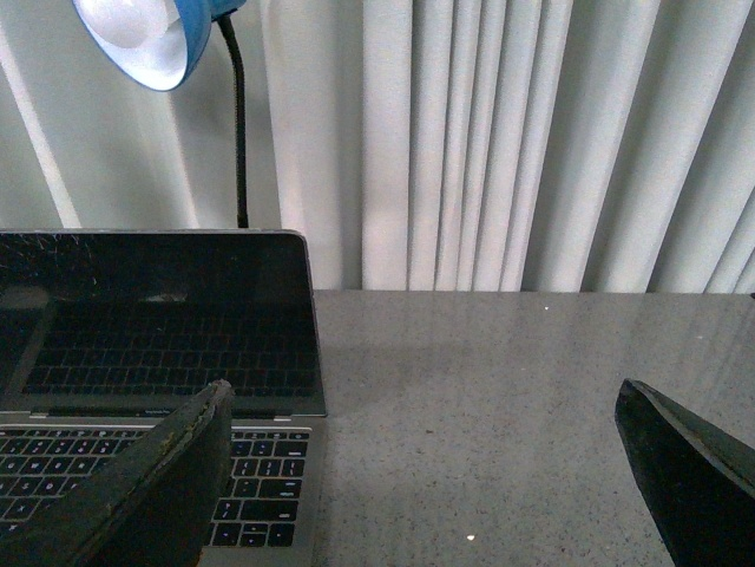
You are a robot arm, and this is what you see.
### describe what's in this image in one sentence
An open laptop sits on the left of a grey table with part of a blue lamp above it, pale curtains behind, and two dark gripper fingers in the foreground.

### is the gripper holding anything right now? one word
No

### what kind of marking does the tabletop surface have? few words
small scattered specks

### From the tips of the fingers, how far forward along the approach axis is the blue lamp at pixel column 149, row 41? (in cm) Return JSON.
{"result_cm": 31.4}

